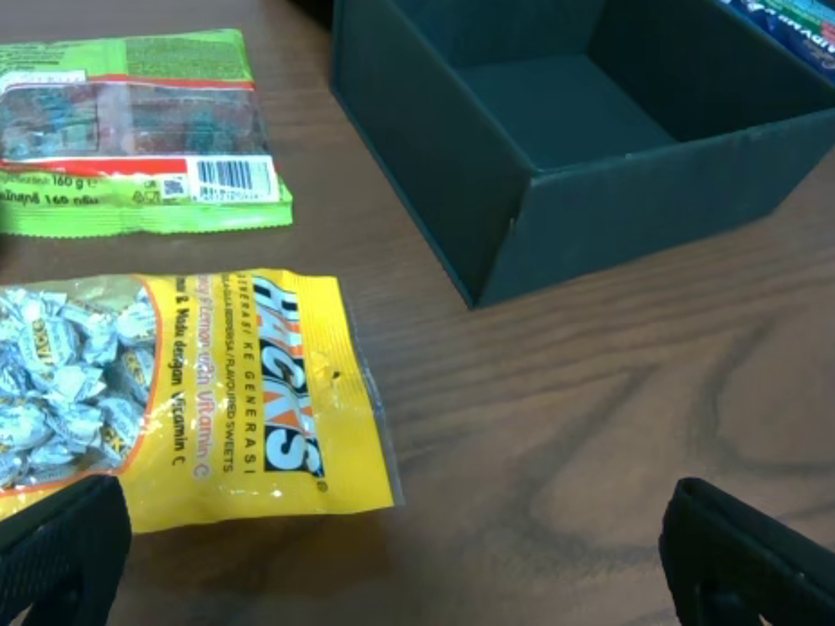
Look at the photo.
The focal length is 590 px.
Between the yellow packet at <2, 397> and the image centre, which has the larger pixel x-coordinate, the centre or the object?
a. the object
b. the centre
b
Would a sideways shift to the camera's right take the gripper toward or away from the green packet at <127, 127>?
a. away from
b. toward
a
Of the green packet at <127, 127> and the yellow packet at <2, 397>, is the green packet at <127, 127> the one that isn't nearer the camera?
a. no
b. yes
b
Suppose someone stood far beyond both objects, looking straight back toward the camera. Which would be nearer to them, the yellow packet at <2, 397> or the green packet at <127, 127>?
a. the yellow packet
b. the green packet
b
If the image is read out row by row starting from the top, is the yellow packet at <2, 397> reached after the green packet at <127, 127>?
a. yes
b. no
a
Which side of the image is free of the yellow packet at <2, 397>, left or right?
a. left
b. right
b
